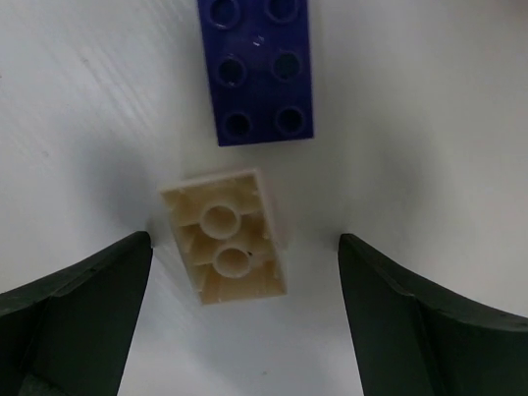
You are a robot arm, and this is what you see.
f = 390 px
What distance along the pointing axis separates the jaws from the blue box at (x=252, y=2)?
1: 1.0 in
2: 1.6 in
1
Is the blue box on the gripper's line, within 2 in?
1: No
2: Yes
1
